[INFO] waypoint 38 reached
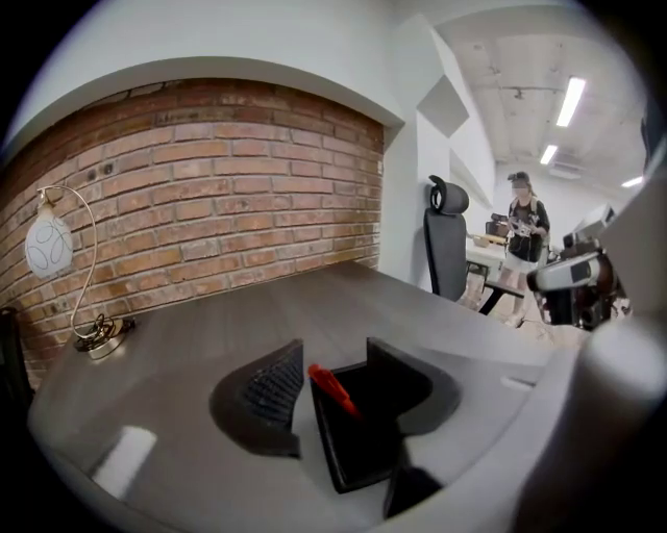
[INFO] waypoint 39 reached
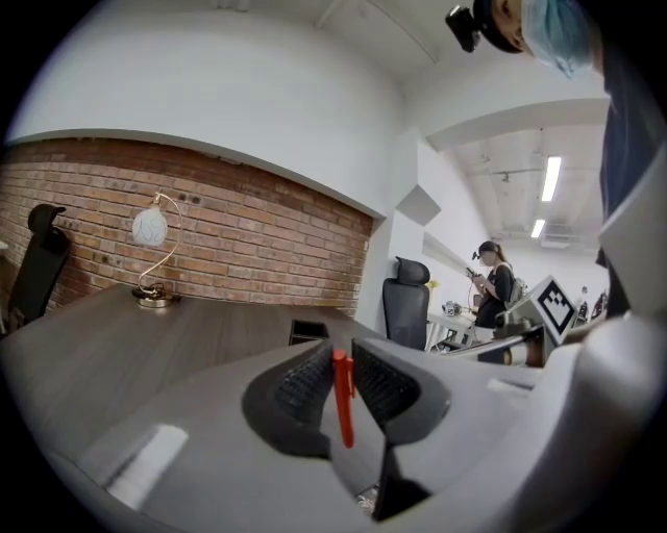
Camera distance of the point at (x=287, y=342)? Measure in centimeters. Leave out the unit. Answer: 46.1
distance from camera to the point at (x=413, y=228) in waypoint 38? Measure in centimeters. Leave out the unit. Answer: 63.7
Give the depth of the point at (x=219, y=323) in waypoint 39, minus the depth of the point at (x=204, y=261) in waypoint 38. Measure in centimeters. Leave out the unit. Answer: 6.1
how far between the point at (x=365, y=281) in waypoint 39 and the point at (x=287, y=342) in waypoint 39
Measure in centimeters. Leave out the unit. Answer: 71.0
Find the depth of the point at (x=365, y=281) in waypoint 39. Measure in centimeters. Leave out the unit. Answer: 105.8
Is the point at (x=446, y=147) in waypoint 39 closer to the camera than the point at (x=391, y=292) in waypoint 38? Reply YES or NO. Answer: NO
